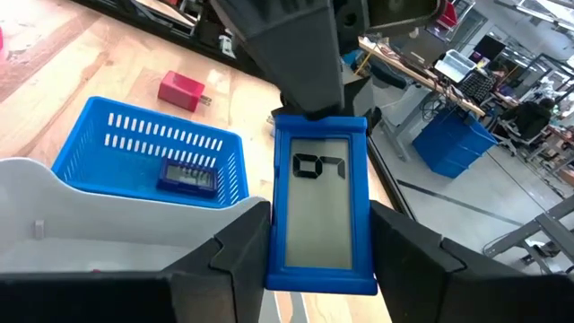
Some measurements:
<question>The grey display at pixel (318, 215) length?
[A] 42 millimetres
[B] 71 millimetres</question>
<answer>[A] 42 millimetres</answer>
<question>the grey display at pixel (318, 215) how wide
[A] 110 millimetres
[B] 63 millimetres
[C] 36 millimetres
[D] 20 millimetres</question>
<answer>[D] 20 millimetres</answer>
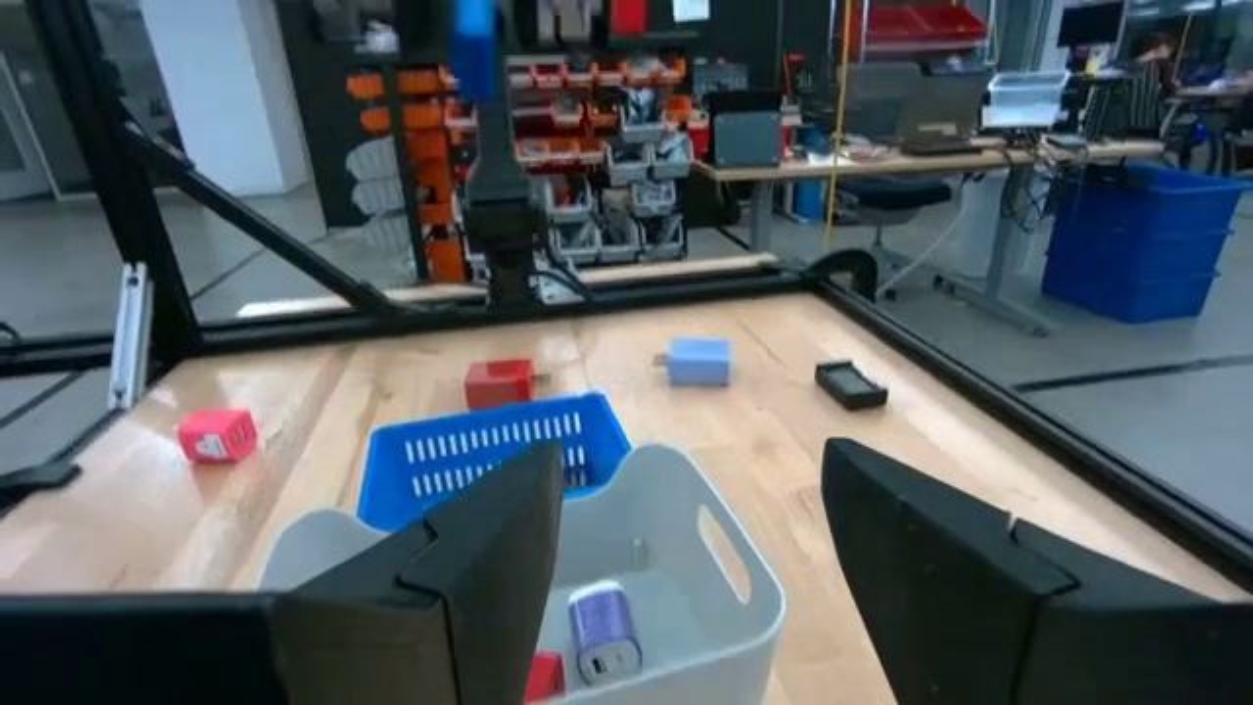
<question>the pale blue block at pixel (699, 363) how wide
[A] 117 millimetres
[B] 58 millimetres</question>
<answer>[B] 58 millimetres</answer>
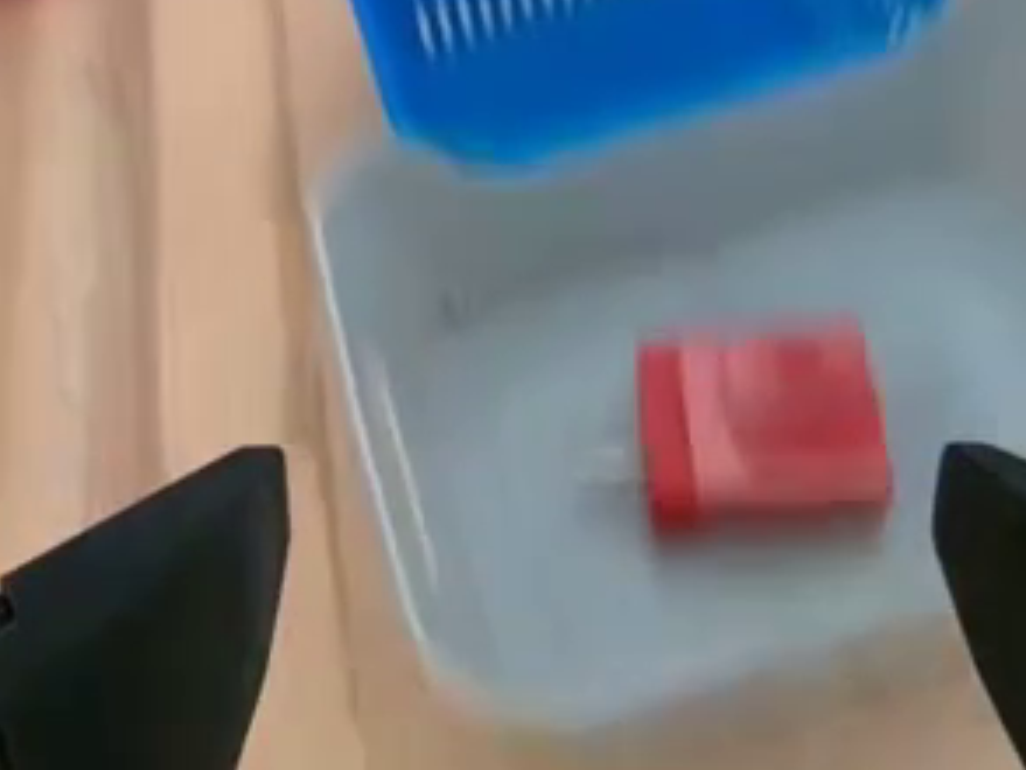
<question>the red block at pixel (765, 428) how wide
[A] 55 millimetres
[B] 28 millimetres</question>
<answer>[A] 55 millimetres</answer>
